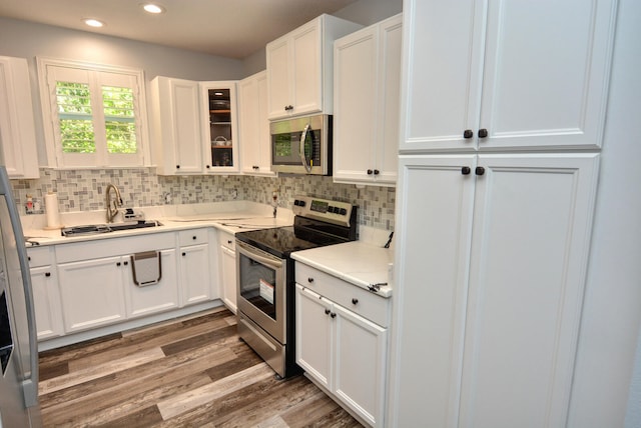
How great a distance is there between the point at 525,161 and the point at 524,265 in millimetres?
341

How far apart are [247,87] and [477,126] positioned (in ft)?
8.36

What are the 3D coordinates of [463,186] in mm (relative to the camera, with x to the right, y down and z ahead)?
(531, -102, 1297)

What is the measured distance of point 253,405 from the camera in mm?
2156

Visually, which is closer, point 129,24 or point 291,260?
point 291,260

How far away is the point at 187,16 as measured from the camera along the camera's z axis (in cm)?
272

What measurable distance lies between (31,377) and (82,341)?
2.13 metres

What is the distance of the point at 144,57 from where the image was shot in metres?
3.38

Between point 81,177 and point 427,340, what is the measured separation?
328 centimetres

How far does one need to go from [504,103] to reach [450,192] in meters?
0.36

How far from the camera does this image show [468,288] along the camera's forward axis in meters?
1.31

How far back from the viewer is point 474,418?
1341mm

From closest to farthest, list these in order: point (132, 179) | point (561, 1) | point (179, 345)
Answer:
point (561, 1), point (179, 345), point (132, 179)

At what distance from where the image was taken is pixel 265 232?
9.16ft

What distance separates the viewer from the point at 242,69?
3949 millimetres

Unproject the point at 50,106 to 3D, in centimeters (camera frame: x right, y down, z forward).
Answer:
(-232, -93, 300)

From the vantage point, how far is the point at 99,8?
2.59 metres

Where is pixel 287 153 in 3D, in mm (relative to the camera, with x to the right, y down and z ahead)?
(-247, -459, 2643)

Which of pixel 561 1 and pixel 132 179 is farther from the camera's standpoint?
pixel 132 179

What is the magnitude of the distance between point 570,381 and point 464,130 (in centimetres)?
89

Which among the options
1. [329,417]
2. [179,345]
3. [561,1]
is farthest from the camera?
[179,345]

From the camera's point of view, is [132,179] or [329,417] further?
[132,179]

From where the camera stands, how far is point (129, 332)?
307cm
